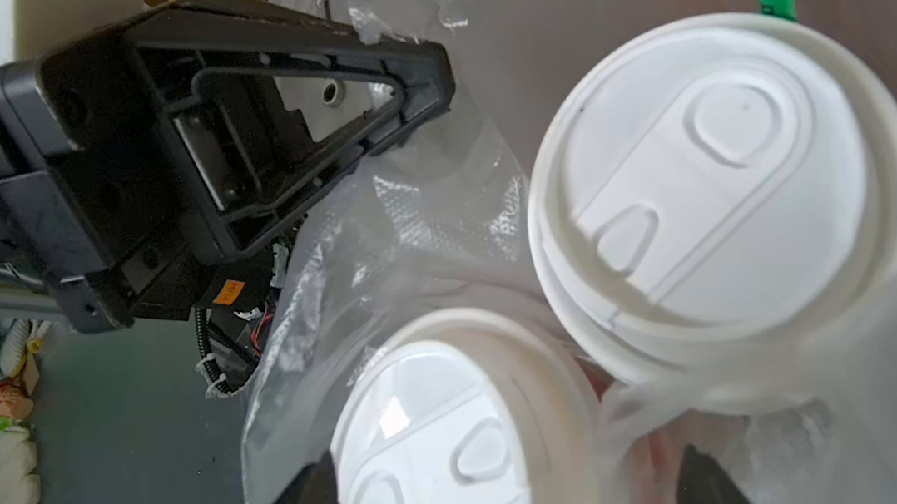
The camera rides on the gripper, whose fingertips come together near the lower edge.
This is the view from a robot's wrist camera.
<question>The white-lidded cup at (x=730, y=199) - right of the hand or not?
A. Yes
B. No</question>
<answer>A</answer>
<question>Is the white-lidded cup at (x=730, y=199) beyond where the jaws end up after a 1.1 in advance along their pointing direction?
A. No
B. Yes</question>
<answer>B</answer>
